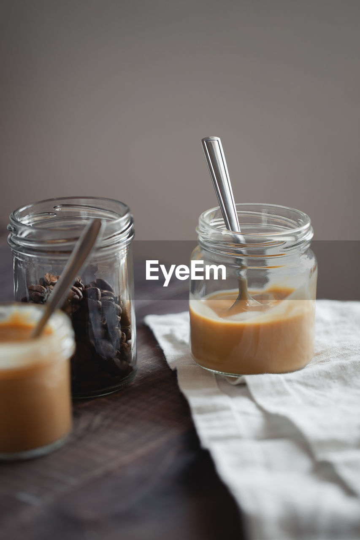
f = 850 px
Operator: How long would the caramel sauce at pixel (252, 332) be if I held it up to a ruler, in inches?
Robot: 2.7 in.
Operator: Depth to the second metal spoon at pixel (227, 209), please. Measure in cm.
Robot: 48.1 cm.
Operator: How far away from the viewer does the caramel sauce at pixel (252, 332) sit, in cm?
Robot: 46.4 cm.
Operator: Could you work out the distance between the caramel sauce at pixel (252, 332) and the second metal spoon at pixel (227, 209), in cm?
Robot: 7.1 cm.
